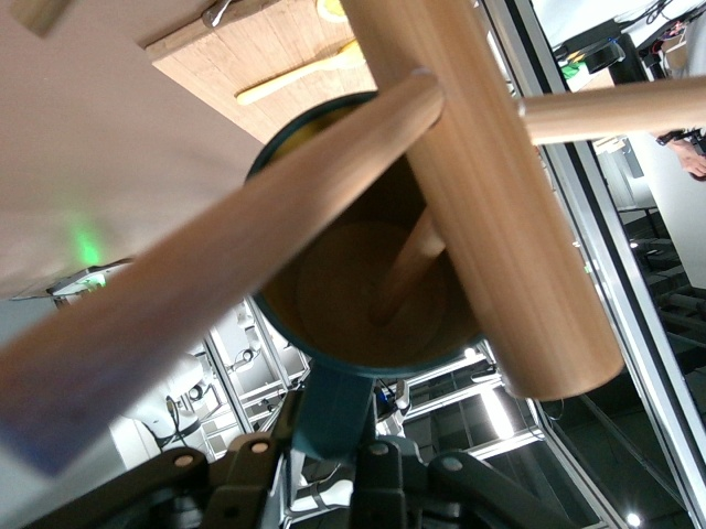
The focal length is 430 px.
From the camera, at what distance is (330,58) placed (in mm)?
490

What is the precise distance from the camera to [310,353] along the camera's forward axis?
0.371 feet

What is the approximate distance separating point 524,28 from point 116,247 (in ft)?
2.98

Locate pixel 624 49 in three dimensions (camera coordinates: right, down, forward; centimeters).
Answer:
(66.1, -54.3, 104.4)

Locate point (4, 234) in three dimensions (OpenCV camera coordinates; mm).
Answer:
(-527, -53, 635)

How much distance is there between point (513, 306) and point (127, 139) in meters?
0.56

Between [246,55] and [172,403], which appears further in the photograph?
[172,403]

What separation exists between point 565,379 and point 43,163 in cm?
58.8

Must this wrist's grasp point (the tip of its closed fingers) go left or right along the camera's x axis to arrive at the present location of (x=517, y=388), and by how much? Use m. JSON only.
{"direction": "right", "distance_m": 0.043}

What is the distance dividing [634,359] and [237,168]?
0.68 meters

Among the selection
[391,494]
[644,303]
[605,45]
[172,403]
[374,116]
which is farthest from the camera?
[172,403]

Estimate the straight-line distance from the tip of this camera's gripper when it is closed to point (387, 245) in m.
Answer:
0.08

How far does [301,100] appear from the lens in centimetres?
59.4

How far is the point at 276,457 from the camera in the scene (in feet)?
0.38

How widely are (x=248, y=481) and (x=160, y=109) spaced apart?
1.602 ft

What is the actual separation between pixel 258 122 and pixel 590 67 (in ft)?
3.00

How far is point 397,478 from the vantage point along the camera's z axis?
103mm

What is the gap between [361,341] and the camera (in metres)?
0.15

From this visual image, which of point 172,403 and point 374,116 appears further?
point 172,403

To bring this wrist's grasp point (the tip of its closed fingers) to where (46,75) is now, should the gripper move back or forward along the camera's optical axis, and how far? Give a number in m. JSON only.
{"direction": "forward", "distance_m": 0.194}

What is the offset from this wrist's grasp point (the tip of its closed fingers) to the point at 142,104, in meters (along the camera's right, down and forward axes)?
(-0.220, -0.241, 0.294)

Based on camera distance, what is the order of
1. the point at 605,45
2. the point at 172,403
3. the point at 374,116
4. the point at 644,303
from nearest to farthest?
the point at 374,116 < the point at 644,303 < the point at 605,45 < the point at 172,403

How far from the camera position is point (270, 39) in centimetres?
41.9

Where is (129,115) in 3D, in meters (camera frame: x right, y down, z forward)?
(-0.249, -0.169, 0.466)

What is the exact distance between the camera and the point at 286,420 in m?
0.14

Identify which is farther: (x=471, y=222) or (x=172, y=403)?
(x=172, y=403)

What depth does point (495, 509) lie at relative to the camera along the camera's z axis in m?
0.09
